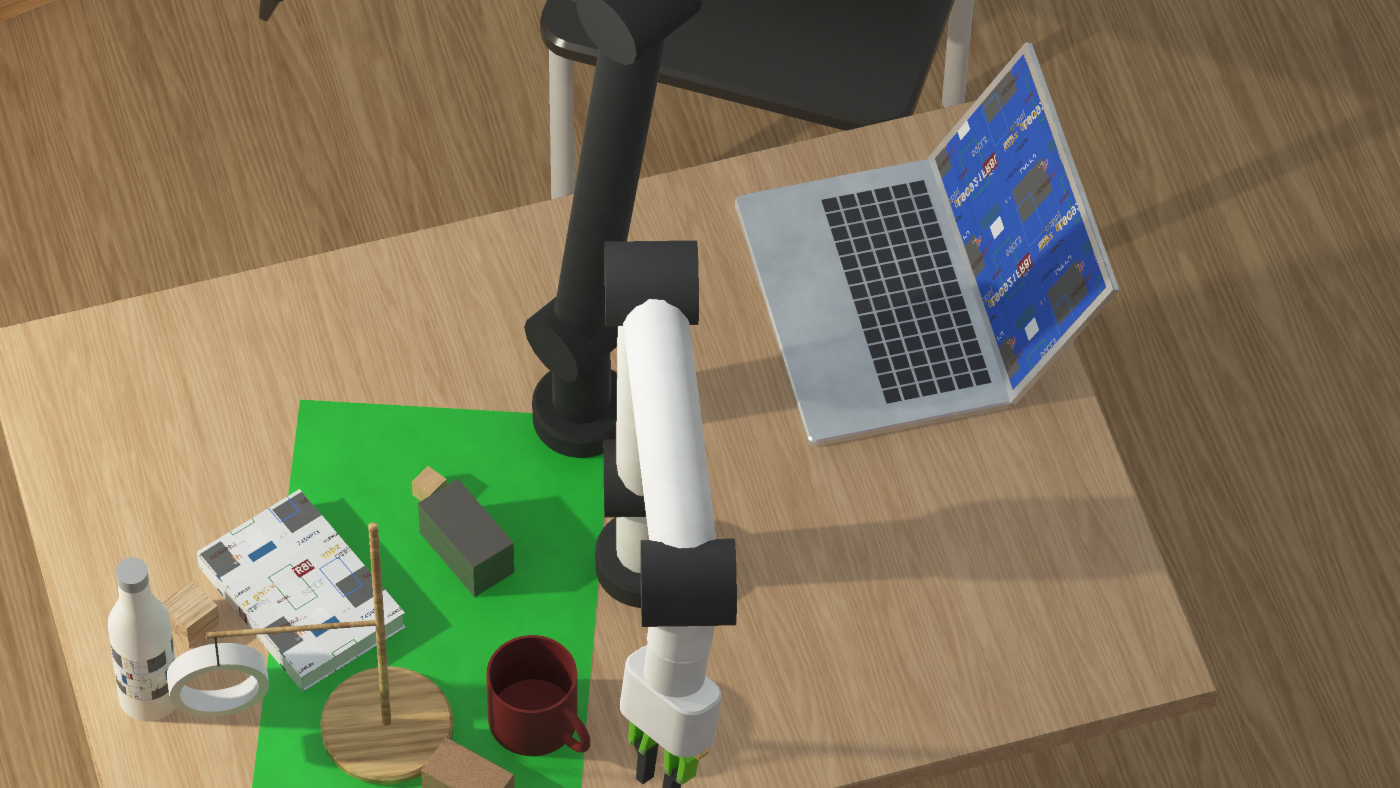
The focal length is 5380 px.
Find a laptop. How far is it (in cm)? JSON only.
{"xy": [932, 270], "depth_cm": 557.6}
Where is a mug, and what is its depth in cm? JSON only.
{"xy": [534, 697], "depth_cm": 529.3}
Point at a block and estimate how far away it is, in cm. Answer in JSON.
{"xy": [427, 483], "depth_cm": 540.7}
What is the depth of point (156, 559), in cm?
538.2
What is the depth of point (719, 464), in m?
5.45
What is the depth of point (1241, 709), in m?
6.15
